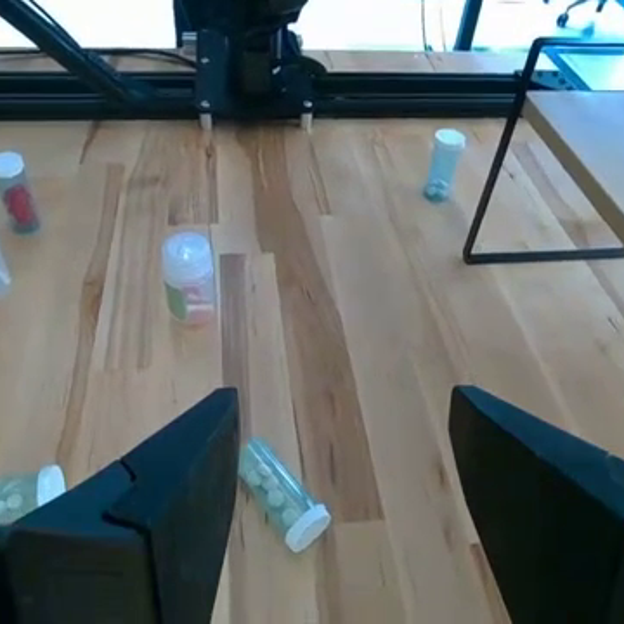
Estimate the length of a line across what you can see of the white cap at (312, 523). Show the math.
Real size ≈ 2.7 cm
Edge pixels: (289, 547), (325, 510)
Size in the image = √((325 − 289)² + (547 − 510)²) = 52 px
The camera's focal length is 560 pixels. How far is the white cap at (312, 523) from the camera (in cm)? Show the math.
Depth = focal length × real size / size in the image = 560 × 2.7 / 52 = 29.1 cm
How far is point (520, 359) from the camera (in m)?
0.40
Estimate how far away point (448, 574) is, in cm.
29.7
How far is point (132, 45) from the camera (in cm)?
69.7
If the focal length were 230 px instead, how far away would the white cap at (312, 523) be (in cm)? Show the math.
Depth = focal length × real size / size in the image = 230 × 2.7 / 52 = 11.9 cm
